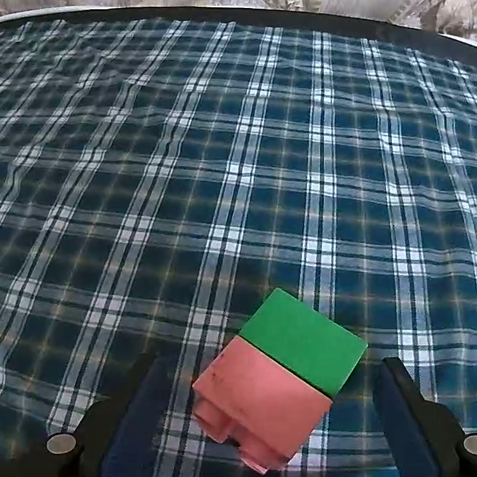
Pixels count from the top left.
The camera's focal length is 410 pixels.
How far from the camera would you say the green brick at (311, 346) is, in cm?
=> approx. 10.8 centimetres
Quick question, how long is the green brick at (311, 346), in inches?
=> approx. 1.2 inches
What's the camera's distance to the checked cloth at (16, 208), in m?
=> approx. 0.168 metres
